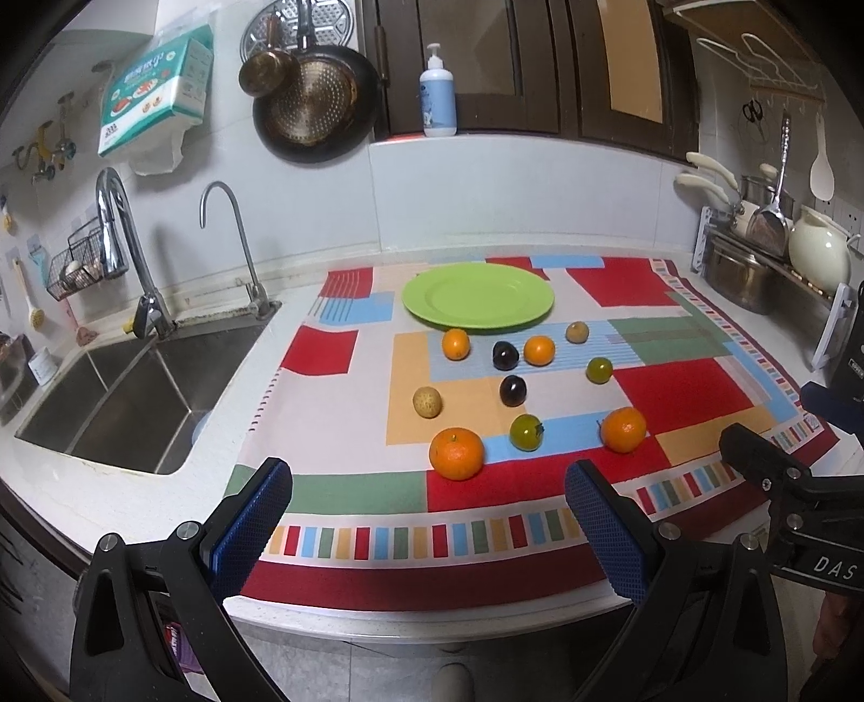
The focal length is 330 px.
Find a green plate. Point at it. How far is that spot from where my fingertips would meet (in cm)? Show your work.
Where the fingertips would meet: at (427, 453), depth ≈ 13.1 cm
Green plate: at (466, 296), depth ≈ 48.2 cm
Forward = object depth - fingertip depth = 48.2 - 13.1 = 35.1 cm
Right of the fingertips ≈ 5.6 cm
Down from the fingertips ≈ -13.9 cm
Straight-line distance = √(forward² + right² + down²) = √(35.1² + 5.6² + (-13.9)²) = 38.2 cm
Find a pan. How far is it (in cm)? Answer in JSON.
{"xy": [322, 113], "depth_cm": 39.0}
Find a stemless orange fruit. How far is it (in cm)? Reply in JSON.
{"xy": [622, 430], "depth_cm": 22.7}
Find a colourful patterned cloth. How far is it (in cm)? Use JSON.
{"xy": [373, 530], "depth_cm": 21.1}
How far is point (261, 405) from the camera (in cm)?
30.4
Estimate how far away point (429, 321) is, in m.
0.44
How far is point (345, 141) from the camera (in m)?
0.44
